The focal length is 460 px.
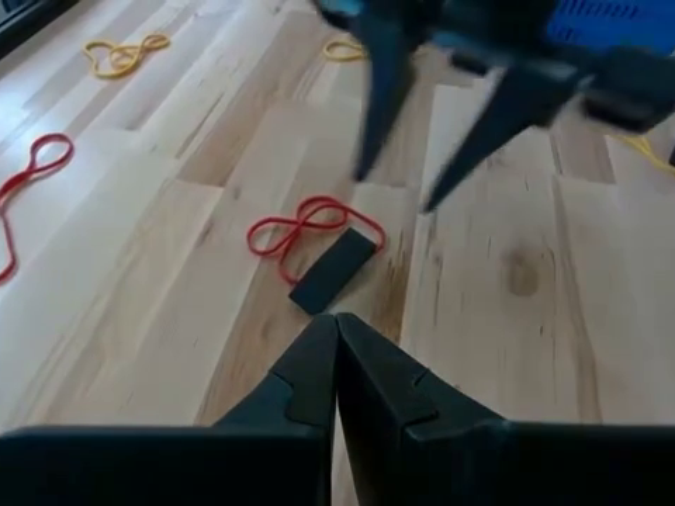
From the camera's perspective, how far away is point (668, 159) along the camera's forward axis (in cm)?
35.5

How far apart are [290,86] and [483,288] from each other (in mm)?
245

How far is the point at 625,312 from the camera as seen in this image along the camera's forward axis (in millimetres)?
265

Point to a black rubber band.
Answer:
(333, 270)

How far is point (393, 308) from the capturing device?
256 mm

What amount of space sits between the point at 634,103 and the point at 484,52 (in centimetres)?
6.7

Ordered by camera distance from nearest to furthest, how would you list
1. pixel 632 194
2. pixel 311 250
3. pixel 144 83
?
1. pixel 311 250
2. pixel 632 194
3. pixel 144 83

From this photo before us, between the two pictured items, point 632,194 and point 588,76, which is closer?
point 588,76

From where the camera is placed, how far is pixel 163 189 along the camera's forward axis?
0.307 m

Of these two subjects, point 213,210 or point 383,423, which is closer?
point 383,423

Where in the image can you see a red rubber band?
(315, 224)

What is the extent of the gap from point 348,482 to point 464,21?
0.711 feet

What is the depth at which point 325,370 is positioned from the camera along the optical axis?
0.244ft

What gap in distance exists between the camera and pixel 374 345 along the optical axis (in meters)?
0.087

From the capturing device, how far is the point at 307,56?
43.2cm

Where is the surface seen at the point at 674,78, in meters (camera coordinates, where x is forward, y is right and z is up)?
(0.184, 0.127, 0.066)

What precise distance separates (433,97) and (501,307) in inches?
8.27

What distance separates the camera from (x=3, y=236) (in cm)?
27.1

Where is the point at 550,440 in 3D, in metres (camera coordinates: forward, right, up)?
(0.037, 0.016, -0.015)
